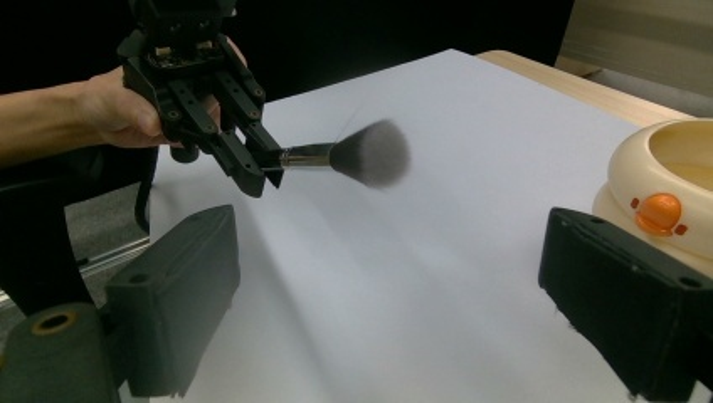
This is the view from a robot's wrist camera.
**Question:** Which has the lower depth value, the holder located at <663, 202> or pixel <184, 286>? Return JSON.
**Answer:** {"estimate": "pixel <184, 286>"}

